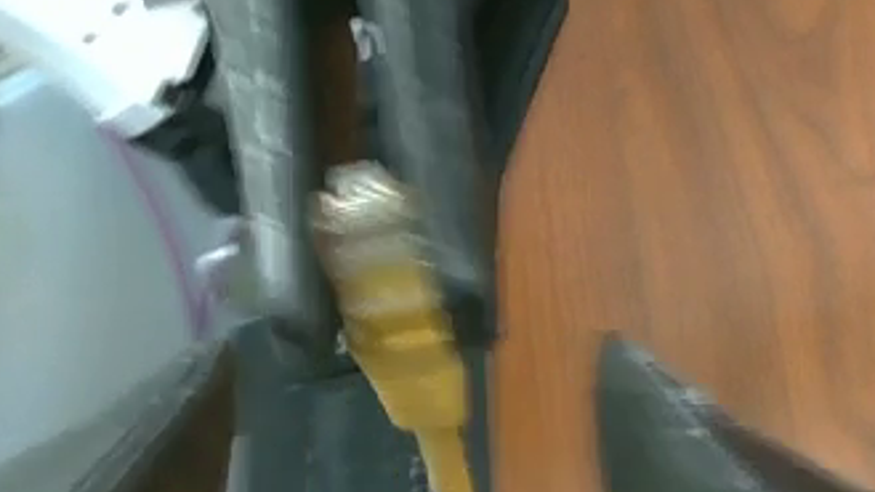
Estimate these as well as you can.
[INFO] the yellow plug distance from viewpoint: 11.9 cm.
